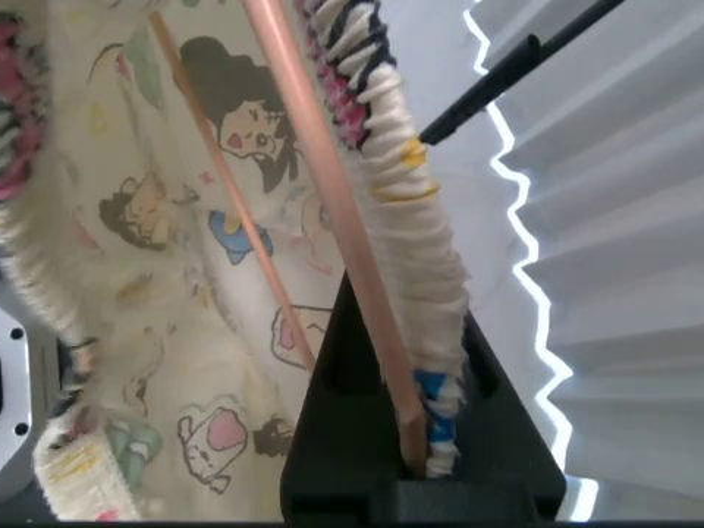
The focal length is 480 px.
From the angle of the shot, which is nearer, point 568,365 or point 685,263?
point 685,263

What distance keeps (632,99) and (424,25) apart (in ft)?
2.238

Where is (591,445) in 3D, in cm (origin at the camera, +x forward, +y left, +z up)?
(123.0, -63.3, -47.8)

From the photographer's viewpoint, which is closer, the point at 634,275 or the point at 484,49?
the point at 634,275

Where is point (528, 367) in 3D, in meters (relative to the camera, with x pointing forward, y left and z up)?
(1.328, -0.500, -0.293)

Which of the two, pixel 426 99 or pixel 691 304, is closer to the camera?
pixel 691 304

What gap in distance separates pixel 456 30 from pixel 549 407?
1.202 m

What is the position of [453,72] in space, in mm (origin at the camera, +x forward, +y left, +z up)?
(1474, -321, 602)

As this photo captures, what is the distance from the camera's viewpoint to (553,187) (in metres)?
1.303

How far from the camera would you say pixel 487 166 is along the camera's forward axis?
1438mm

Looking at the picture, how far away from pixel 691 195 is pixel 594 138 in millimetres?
290

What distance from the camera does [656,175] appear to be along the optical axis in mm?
1052

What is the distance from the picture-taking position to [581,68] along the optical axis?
3.925 feet

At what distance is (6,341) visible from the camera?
0.299m

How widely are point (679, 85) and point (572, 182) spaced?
0.326 metres

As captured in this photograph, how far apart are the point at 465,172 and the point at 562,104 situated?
0.312 m

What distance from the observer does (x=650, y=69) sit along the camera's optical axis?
1.042m

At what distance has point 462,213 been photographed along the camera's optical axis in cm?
137.3

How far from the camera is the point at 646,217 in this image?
3.528 ft

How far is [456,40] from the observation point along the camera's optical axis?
4.947ft

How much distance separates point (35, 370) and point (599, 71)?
4.244ft
